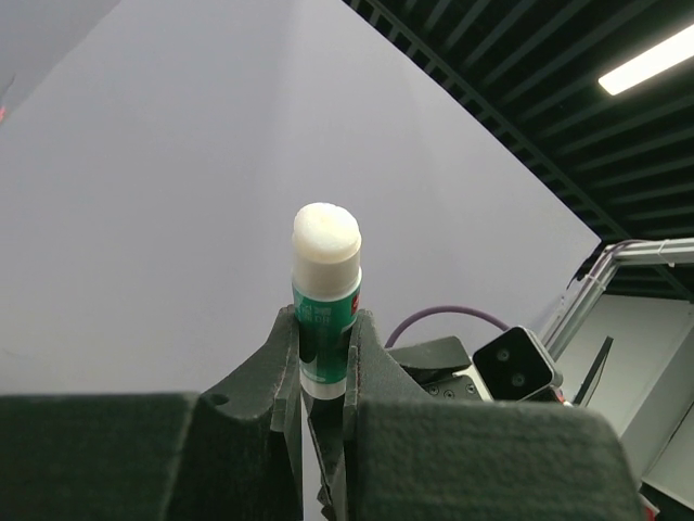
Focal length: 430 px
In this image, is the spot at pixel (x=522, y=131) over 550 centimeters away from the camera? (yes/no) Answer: No.
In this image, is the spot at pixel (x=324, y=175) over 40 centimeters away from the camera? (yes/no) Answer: Yes.
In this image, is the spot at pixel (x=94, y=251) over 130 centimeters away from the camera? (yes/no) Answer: No.
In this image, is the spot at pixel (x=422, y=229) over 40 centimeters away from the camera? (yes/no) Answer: Yes.
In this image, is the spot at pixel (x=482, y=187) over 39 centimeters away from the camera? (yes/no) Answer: Yes.
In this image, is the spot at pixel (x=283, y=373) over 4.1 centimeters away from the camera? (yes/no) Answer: Yes.
